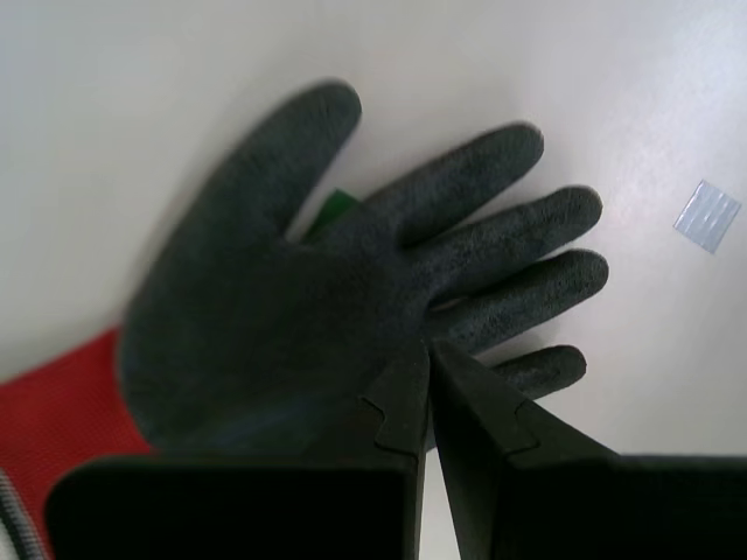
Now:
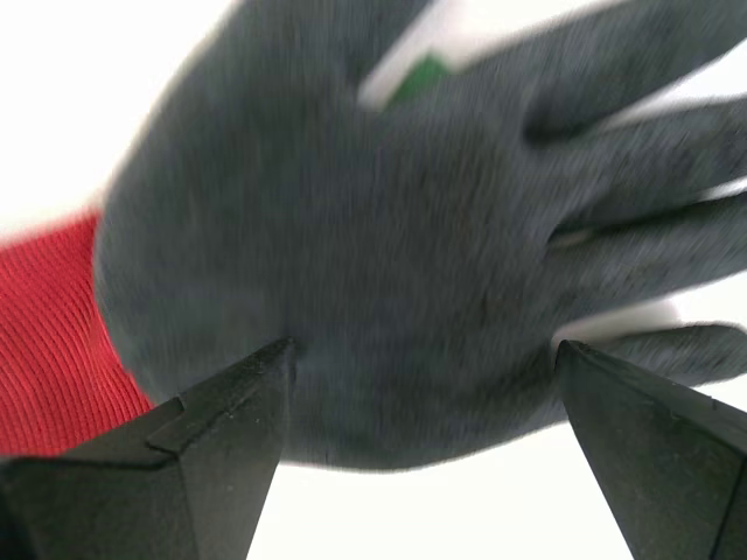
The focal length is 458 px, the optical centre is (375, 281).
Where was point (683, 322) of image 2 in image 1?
[539, 349]
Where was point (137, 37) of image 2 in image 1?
[126, 211]
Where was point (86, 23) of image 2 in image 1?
[90, 207]
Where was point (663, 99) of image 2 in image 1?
[487, 207]
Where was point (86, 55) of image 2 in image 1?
[92, 227]
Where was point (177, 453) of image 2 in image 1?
on the gripper
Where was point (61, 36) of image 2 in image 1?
[73, 218]
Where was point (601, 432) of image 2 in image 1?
on the gripper
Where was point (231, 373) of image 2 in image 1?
on the gripper
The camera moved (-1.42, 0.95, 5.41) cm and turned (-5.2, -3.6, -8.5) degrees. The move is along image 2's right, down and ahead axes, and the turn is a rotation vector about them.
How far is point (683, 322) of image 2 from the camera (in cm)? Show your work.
Match in image 1: (539, 349)
Lens distortion: small
With the camera's turn undone = (539, 349) rotated by (5.2, 3.6, 8.5) degrees = (561, 334)
Shift in x = 561 - 683 = -122 px
Pixels from centre = 561 - 375 = 186 px
Depth = (focal length * move right - pixels from centre * move ahead) / shift = (458 * (-1.42) - 186 * 5.41) / (-122) = (-650.36 - 1006.26) / (-122) = -1656.62 / (-122) = 13.6 cm
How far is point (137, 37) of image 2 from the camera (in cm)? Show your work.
Match in image 1: (126, 211)
Lens distortion: small
With the camera's turn undone = (126, 211) rotated by (5.2, 3.6, 8.5) degrees = (173, 137)
Shift in y = 137 - 37 = 100 px
Pixels from centre = 137 - 281 = -144 px
Depth = (focal length * move down - pixels from centre * move ahead) / shift = (458 * 0.95 - (-144) * 5.41) / 100 = (435.1 - (-779.04)) / 100 = 1214.14 / 100 = 12.1 cm
